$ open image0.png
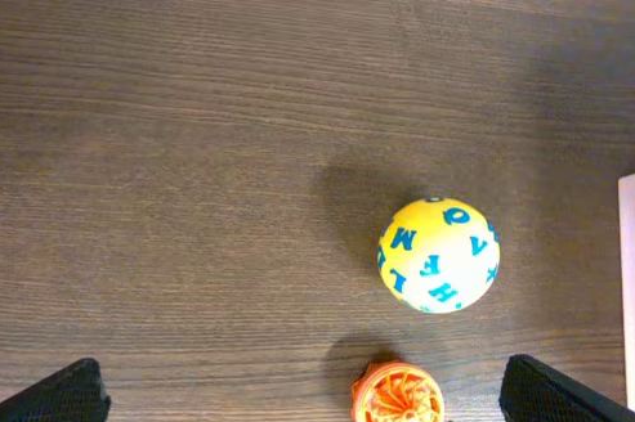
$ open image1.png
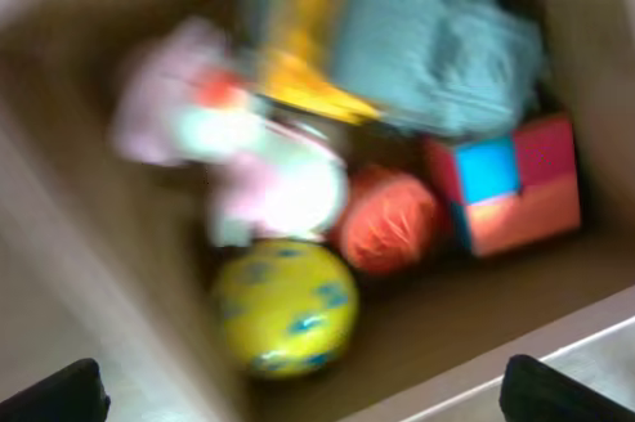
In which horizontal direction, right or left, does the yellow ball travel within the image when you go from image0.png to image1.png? Left
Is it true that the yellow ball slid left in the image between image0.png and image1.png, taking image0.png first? Yes
